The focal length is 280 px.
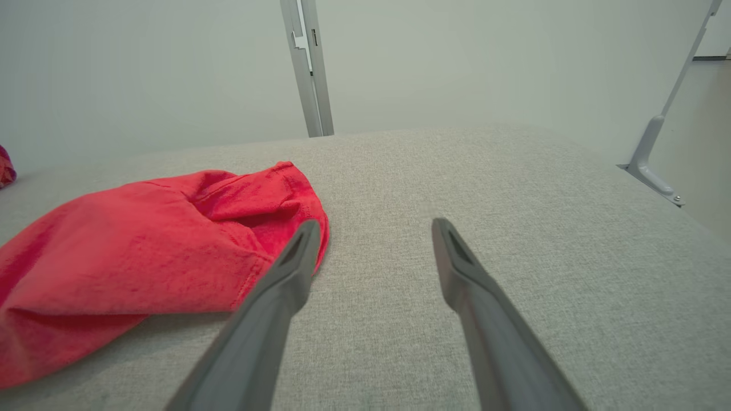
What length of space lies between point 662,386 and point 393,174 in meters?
0.27

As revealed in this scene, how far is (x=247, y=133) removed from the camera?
780 millimetres

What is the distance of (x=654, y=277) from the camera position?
0.21 m

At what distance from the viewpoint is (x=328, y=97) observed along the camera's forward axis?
0.75 metres

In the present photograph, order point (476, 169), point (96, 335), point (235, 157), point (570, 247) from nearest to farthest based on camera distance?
point (96, 335), point (570, 247), point (476, 169), point (235, 157)

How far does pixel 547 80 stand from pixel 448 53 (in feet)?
0.94

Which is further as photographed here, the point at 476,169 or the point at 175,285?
the point at 476,169

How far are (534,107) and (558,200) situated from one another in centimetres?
62.3

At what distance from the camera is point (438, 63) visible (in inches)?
27.83

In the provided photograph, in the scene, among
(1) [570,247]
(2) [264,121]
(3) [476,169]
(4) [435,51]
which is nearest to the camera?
(1) [570,247]

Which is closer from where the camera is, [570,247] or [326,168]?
[570,247]

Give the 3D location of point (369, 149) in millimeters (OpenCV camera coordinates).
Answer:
(8, -80, 406)

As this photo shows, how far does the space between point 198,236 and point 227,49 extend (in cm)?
64.9

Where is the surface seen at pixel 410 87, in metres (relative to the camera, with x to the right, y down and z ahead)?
(0.121, -0.309, 0.738)

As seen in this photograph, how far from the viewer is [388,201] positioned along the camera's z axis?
293 mm

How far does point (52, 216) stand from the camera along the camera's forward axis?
0.695ft

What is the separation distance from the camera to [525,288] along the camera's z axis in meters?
0.21

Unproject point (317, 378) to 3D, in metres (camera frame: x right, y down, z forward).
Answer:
(-0.029, 0.107, 0.171)

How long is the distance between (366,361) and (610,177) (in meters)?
0.35

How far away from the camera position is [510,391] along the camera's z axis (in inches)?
2.08

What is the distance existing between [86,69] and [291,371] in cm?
92.6

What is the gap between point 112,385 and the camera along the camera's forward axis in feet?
0.56

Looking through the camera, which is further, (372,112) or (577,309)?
(372,112)
